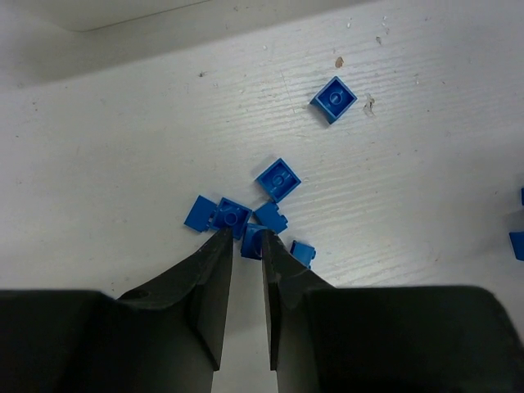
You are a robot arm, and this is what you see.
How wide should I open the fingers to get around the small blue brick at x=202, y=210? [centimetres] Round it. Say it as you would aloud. one centimetre
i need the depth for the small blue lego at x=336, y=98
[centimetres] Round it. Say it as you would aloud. sixteen centimetres
